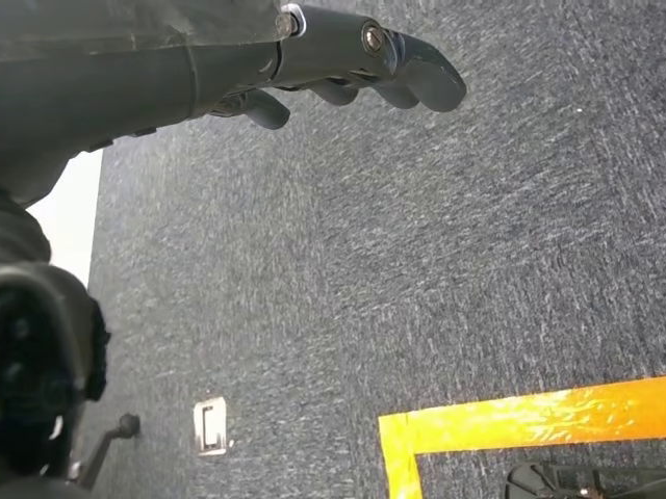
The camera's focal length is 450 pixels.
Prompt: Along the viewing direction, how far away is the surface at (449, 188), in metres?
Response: 0.665m or so.

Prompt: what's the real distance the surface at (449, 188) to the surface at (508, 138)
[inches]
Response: I'd say 4.2in.

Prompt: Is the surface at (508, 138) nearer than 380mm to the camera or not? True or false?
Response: False

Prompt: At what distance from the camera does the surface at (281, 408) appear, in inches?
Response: 33.5in or so.

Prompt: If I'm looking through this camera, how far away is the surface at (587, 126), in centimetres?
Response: Roughly 54.0cm.

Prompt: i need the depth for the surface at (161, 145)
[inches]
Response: It's 60.3in away.

